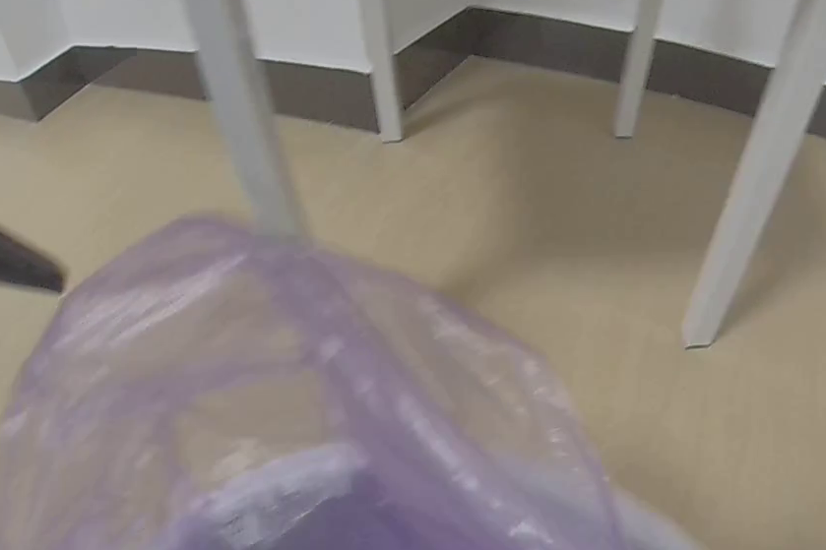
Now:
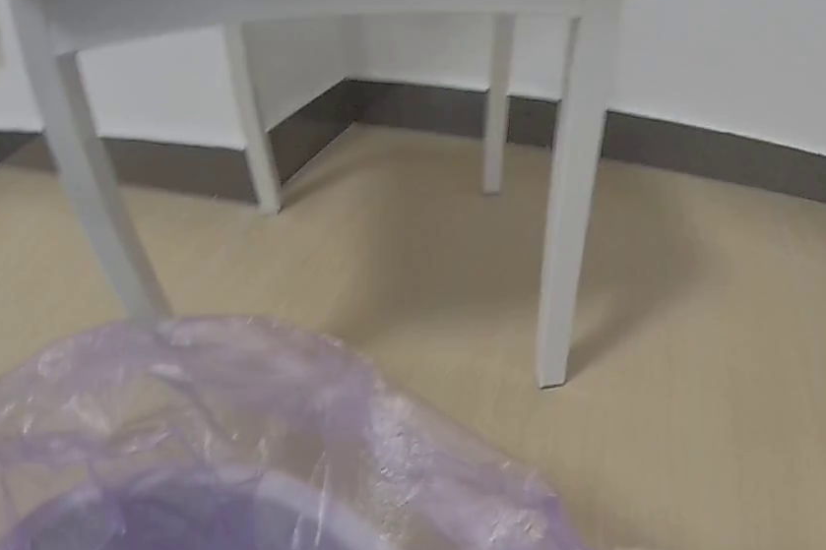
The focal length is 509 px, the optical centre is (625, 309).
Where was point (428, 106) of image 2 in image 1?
[555, 42]
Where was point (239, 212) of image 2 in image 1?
[358, 138]
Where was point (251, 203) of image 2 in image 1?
[371, 130]
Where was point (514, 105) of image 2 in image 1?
[659, 50]
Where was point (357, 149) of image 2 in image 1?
[477, 82]
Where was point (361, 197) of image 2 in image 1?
[487, 131]
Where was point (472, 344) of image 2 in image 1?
[613, 296]
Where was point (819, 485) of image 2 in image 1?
out of view
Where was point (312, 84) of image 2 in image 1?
[438, 9]
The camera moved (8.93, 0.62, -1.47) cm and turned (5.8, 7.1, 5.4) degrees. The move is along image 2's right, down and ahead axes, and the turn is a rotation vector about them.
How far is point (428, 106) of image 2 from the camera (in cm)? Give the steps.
Match in image 1: (555, 42)
Lens distortion: too large to triangulate
Depth: about 82.5 cm
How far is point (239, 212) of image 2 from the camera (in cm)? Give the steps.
Match in image 1: (358, 138)
Lens distortion: too large to triangulate
Depth: about 62.7 cm
